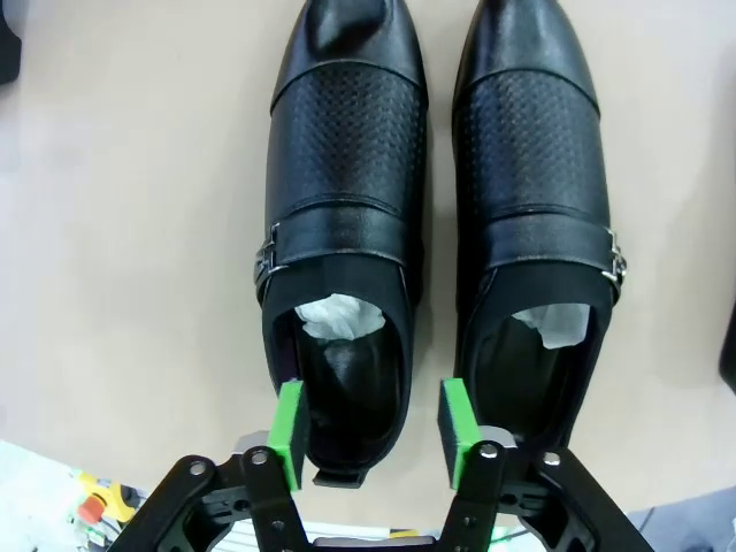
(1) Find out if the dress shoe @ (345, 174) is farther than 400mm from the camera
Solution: no
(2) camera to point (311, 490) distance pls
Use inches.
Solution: Roughly 12.6in from the viewpoint.
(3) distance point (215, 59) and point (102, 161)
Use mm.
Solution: That's roughly 113mm.
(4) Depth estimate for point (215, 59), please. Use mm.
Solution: 226mm.
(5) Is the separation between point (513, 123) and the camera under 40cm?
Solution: yes
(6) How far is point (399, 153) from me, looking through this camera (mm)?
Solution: Close to 186mm.
